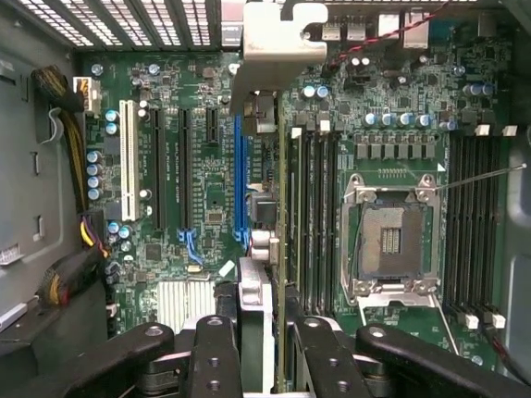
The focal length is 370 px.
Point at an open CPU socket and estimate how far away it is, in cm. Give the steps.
Position in the image: (389, 241)
Edges: (389, 186), (389, 303)
Size in the image = 303 - 186 = 117 px
True size ≈ 8.8 cm
Depth = focal length * true size / size in the image = 370 * 8.8 / 117 = 27.8 cm
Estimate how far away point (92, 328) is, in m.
0.24
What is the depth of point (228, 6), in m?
0.19
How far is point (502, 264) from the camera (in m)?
0.28
